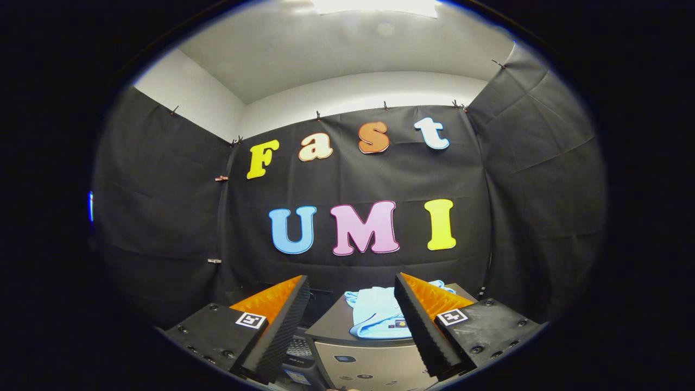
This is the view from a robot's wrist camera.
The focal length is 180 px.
Question: Based on this photo, what's the distance between point (339,93) and point (374,70), in centimetres? Tell me briefly.
Answer: Point (339,93) and point (374,70) are 63.0 cm apart.

Question: From the camera, how far is point (359,113), in centimetres? Tell me briefly.
Answer: Point (359,113) has a depth from the camera of 105.0 cm.

Question: How far is point (257,178) located from point (410,123), in centimetres? Tell me briefly.
Answer: The distance separating point (257,178) and point (410,123) is roughly 109.0 cm.

Question: From the camera, how far is point (410,123), in centimetres? Tell me briefly.
Answer: Point (410,123) appears at a camera distance of 94.8 cm.

Question: Estimate depth: point (257,178). I need it in centimetres. Tell me briefly.
Answer: The camera is separated from point (257,178) by 109.9 cm.

